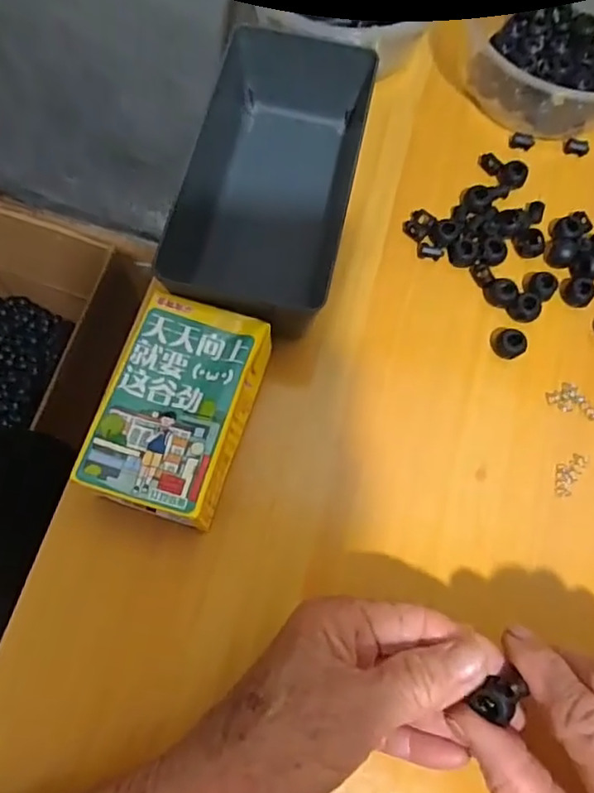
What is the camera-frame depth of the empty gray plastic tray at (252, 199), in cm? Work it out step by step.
Edge pixels: (304, 35), (234, 311)
Physical size parallel to the image plane ≈ 17.0 cm
Apparent size = √((304 - 234)² + (311 - 35)²) = 285 px
Focal length ≈ 580 px
Depth = focal length · physical size / apparent size = 580 · 17.0 / 285 = 34.6 cm
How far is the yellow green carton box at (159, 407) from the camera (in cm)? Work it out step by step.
Edge pixels: (211, 306), (136, 509)
Physical size parallel to the image plane ≈ 11.2 cm
Apparent size = √((211 - 136)² + (509 - 306)²) = 216 px
Depth = focal length · physical size / apparent size = 580 · 11.2 / 216 = 30.1 cm
